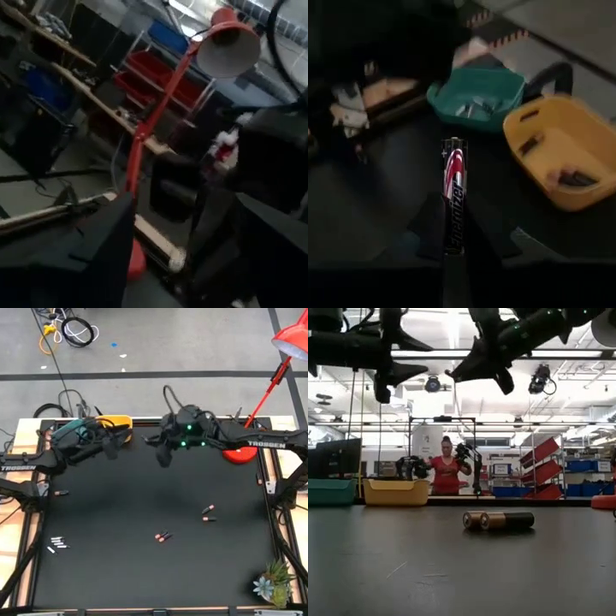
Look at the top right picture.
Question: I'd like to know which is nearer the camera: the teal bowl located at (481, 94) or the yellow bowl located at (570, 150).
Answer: The yellow bowl

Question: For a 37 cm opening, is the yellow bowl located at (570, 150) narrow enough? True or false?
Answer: True

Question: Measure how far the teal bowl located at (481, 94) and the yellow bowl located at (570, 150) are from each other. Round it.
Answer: 20 cm

